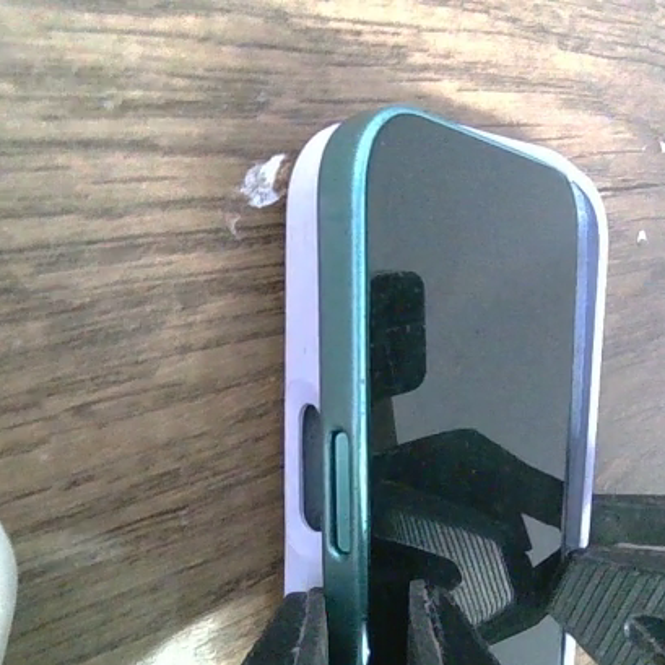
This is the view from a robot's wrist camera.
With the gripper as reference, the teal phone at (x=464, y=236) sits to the right.
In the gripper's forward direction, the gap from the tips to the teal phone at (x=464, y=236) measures 29 millimeters.
